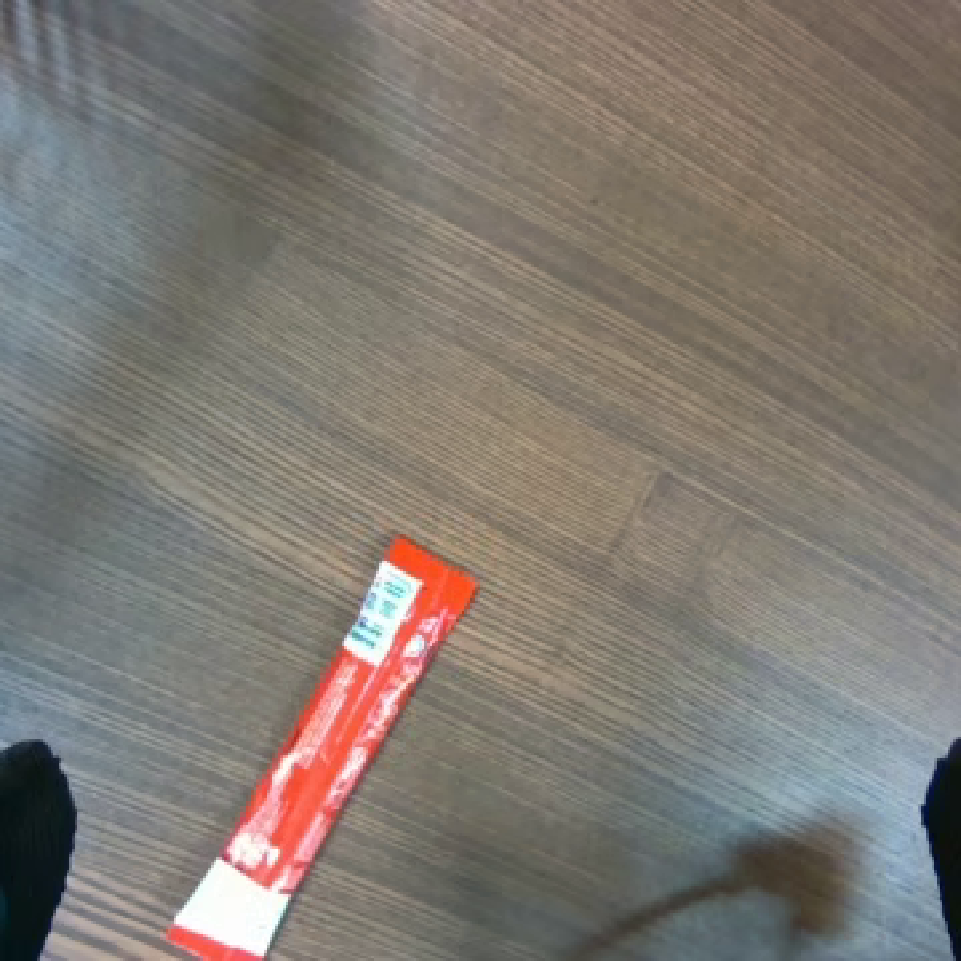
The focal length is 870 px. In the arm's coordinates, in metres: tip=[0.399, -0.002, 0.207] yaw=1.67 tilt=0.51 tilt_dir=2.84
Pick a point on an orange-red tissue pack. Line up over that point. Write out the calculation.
Orange-red tissue pack: at (423, 591)
Where the gripper would land: (368, 583)
Gap right in the image ≈ 0.020 m
Gap up in the image ≈ -0.004 m
Image right, in the arm's axes = (cos(yaw), sin(yaw)) = (cos(1.67), sin(1.67)) = (-0.099, 0.995)
Image up, in the arm's axes = (-sin(yaw), cos(yaw)) = (-0.995, -0.099)
Move = gap right * image right + gap up * image up = 0.020 * (-0.099, 0.995) + (-0.004) * (-0.995, -0.099) = (0.002, 0.020) m
New position = tip + move = (0.399, -0.002) + (0.002, 0.020) = (0.401, 0.018) m
Distance to move = sqrt(0.002^2 + 0.020^2) = 0.02010 m
Lined up before the move (within 0.02 m)? 0.02010 >= 0.02, so no
